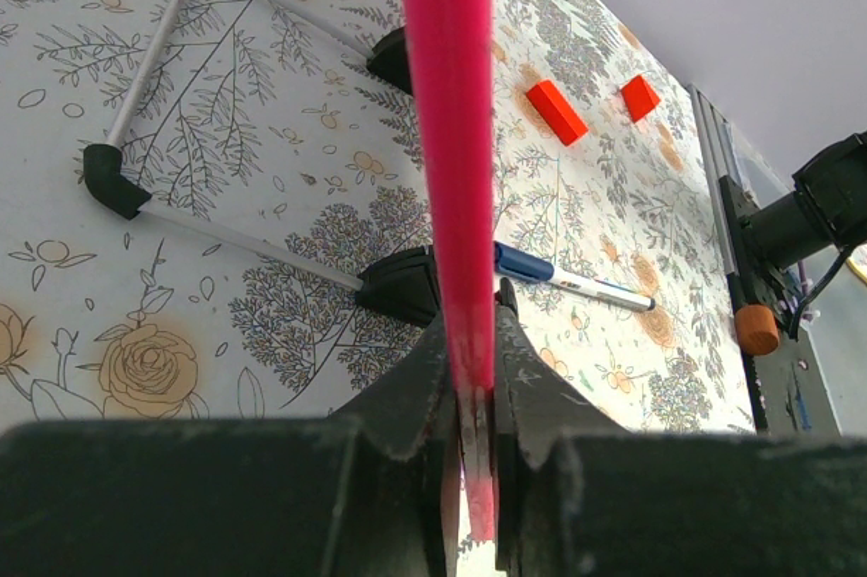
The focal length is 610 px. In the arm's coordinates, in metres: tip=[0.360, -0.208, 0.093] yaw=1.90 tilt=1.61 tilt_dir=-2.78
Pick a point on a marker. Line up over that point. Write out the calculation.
Marker: pixel (516, 265)
Where the gripper would land: (313, 439)
Gap right in the image ≈ 0.085 m
Gap up in the image ≈ 0.117 m
Image right, in the arm's axes = (cos(yaw), sin(yaw)) = (cos(1.90), sin(1.90)) = (-0.323, 0.946)
Image up, in the arm's axes = (-sin(yaw), cos(yaw)) = (-0.946, -0.323)
Move = gap right * image right + gap up * image up = 0.085 * (-0.323, 0.946) + 0.117 * (-0.946, -0.323) = (-0.138, 0.043) m
Goal = tip + move = (0.360, -0.208) + (-0.138, 0.043) = (0.222, -0.165) m
Distance to move = sqrt((-0.138)^2 + 0.043^2) = 0.145 m
Lined up already (within 0.02 m)? 0.145 >= 0.02, so no
